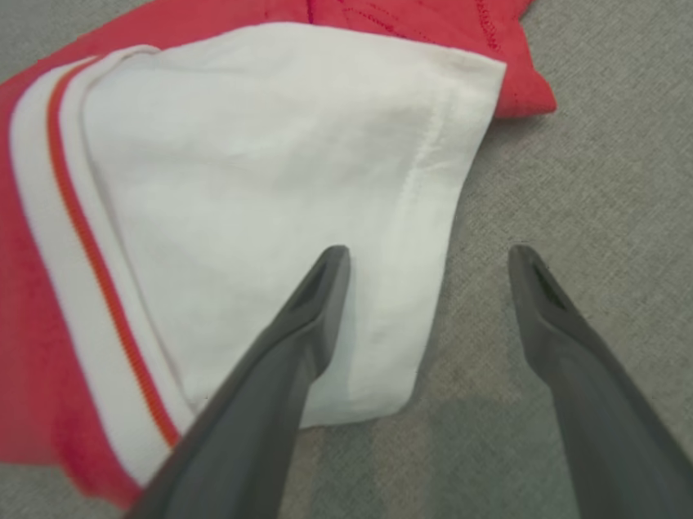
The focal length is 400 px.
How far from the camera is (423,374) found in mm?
121

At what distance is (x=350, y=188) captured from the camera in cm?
11.7

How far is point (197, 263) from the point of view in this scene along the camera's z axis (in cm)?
11.3

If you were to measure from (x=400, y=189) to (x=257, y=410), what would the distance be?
7.4cm

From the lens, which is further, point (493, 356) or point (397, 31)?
point (397, 31)

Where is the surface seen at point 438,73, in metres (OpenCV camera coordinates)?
(0.027, -0.056, 0.115)

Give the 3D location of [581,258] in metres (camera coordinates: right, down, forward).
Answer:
(0.078, 0.000, 0.122)

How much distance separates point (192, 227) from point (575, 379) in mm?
99

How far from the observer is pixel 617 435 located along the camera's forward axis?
5.5cm

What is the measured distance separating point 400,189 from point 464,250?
31mm

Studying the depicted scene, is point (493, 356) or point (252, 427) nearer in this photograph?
point (252, 427)

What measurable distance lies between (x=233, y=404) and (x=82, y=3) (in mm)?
239

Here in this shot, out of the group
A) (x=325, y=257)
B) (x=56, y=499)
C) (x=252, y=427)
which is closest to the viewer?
(x=252, y=427)

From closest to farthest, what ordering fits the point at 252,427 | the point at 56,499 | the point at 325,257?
1. the point at 252,427
2. the point at 325,257
3. the point at 56,499

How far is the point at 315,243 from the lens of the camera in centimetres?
11.5

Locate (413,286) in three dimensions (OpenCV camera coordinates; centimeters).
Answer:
(1.9, 0.8, 11.2)

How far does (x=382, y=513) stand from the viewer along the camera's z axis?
0.374 feet

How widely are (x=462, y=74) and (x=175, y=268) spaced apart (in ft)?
0.323

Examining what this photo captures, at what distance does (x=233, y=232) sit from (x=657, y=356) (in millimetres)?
134

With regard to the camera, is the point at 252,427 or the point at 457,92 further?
the point at 457,92

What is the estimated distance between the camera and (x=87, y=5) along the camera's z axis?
8.22 inches

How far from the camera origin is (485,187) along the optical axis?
0.438ft

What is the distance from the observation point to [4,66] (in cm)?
20.3
